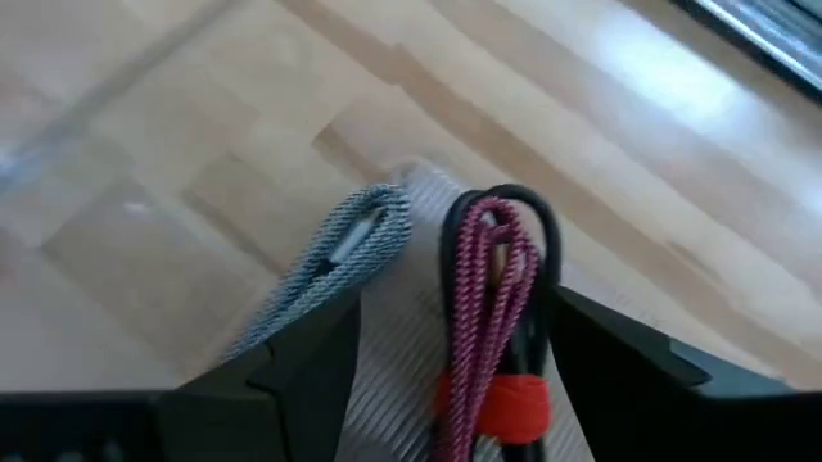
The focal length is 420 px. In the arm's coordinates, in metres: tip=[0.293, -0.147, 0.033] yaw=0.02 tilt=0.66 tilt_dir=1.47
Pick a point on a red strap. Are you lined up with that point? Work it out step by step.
Red strap: pixel (515, 412)
Spot straight below the gripper: (455, 303)
Error right in the image ≈ 0.017 m
Error up in the image ≈ -0.029 m
Image right, in the arm's axes = (cos(yaw), sin(yaw)) = (cos(0.02), sin(0.02)) = (1.000, 0.020)
Image up, in the arm's axes = (-sin(yaw), cos(yaw)) = (-0.020, 1.000)
Move = error right × image right + error up × image up = 0.017 × (1.000, 0.020) + (-0.029) × (-0.020, 1.000) = (0.018, -0.029) m
Goal = tip + move = (0.293, -0.147) + (0.018, -0.029) = (0.311, -0.176) m
Distance to move = √(0.018² + (-0.029)²) = 0.034 m
Lined up (within 0.02 m)? 0.034 ≥ 0.02, so no
